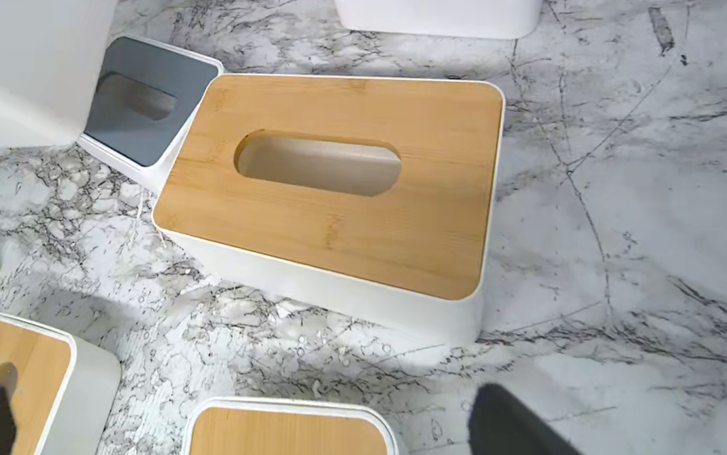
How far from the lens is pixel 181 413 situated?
14.28 inches

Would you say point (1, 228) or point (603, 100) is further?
point (1, 228)

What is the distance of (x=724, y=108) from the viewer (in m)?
0.384

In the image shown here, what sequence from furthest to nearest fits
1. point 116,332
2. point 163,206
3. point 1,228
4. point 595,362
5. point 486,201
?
point 1,228
point 116,332
point 595,362
point 163,206
point 486,201

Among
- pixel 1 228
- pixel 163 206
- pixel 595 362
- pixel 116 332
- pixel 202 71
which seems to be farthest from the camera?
pixel 1 228

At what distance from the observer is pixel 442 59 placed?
0.447 metres

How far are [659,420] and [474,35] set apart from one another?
28.4 centimetres

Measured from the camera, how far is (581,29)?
43.2 centimetres

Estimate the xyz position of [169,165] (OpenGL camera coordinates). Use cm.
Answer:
(-17.2, 5.0, -39.5)

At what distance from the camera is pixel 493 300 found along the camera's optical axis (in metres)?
0.359

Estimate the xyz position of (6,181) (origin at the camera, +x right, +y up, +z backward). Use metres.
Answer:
(-0.443, 0.047, -0.508)

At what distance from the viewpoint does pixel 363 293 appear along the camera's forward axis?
297 mm

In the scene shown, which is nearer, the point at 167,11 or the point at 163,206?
the point at 163,206

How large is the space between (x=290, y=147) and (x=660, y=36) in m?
0.297

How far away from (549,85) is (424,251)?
0.710ft

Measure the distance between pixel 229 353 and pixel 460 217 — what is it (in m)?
0.206

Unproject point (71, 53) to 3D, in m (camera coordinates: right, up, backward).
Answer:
(-0.204, 0.112, -0.287)

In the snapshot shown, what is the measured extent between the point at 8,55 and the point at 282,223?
19.9cm

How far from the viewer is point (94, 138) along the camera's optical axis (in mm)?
419

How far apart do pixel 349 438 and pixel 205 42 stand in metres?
0.442

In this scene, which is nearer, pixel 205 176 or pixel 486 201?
pixel 486 201

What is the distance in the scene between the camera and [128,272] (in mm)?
421

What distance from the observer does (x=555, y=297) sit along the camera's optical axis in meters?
0.353
